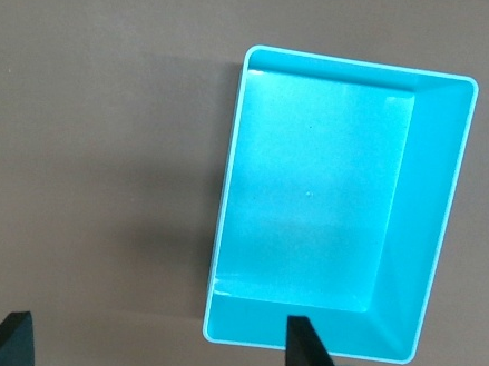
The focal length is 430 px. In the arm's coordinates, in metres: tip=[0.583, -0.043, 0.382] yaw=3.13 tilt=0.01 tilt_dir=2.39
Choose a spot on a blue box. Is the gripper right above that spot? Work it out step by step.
Blue box: pixel (346, 151)
Spot straight below the gripper: (177, 179)
Gap right in the picture ≈ 0.212 m
Gap up in the picture ≈ 0.032 m
Picture right, in the arm's axes = (cos(yaw), sin(yaw)) = (cos(3.13), sin(3.13)) = (-1.000, 0.012)
Picture up, in the arm's axes = (-sin(yaw), cos(yaw)) = (-0.012, -1.000)
Move = gap right * picture right + gap up * picture up = 0.212 * (-1.000, 0.012) + 0.032 * (-0.012, -1.000) = (-0.212, -0.029) m
New position = tip + move = (0.583, -0.043) + (-0.212, -0.029) = (0.371, -0.072) m
Distance to move = sqrt((-0.212)^2 + (-0.029)^2) = 0.214 m
Lined up (within 0.02 m)? 0.214 >= 0.02, so no
